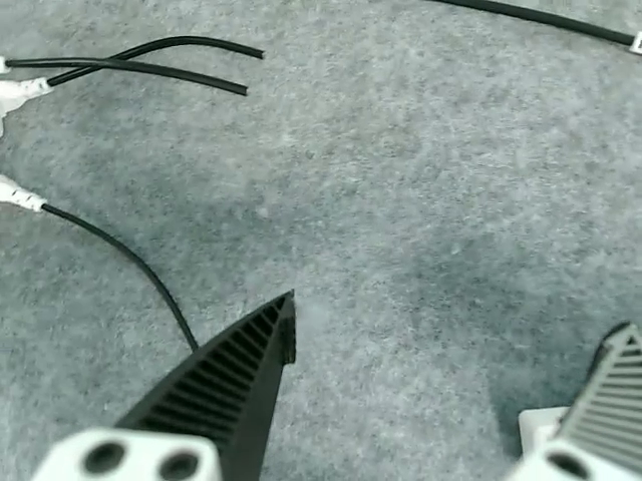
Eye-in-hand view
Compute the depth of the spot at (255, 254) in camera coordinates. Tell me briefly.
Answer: Along the camera's viewing axis, the spot at (255, 254) is 23.0 centimetres out.
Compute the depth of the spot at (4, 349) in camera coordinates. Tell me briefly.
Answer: Along the camera's viewing axis, the spot at (4, 349) is 24.0 centimetres out.
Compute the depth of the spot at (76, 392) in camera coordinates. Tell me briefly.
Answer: Along the camera's viewing axis, the spot at (76, 392) is 23.1 centimetres out.
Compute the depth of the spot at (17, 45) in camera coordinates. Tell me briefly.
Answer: Along the camera's viewing axis, the spot at (17, 45) is 26.8 centimetres out.
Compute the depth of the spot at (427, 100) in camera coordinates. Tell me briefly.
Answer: Along the camera's viewing axis, the spot at (427, 100) is 23.1 centimetres out.
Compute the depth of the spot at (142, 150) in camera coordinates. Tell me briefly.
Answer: Along the camera's viewing axis, the spot at (142, 150) is 24.7 centimetres out.
